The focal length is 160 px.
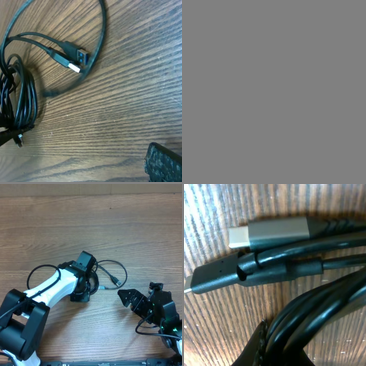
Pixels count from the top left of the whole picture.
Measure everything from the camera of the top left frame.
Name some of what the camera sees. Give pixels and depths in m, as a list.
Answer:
- USB plug (72, 57): 0.173 m

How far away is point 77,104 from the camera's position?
0.175m

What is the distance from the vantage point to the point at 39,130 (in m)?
0.230

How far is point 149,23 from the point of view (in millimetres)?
122

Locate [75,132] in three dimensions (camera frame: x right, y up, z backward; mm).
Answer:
(-18, -45, -178)

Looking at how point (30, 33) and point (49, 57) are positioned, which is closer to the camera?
point (49, 57)

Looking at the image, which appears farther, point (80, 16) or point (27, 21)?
point (27, 21)

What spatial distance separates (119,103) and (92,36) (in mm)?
68

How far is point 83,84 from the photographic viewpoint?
167 mm

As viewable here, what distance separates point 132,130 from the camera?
0.436ft

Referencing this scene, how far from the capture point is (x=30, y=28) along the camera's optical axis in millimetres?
242

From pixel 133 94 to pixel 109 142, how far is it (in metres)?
0.048

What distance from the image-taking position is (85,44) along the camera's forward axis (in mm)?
164

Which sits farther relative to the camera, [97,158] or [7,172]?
[7,172]

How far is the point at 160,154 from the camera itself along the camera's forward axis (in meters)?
0.086

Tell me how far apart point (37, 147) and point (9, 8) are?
26.4 centimetres

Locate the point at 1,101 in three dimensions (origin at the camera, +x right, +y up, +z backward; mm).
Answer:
(-149, -17, -255)

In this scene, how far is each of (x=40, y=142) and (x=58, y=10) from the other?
0.179 metres
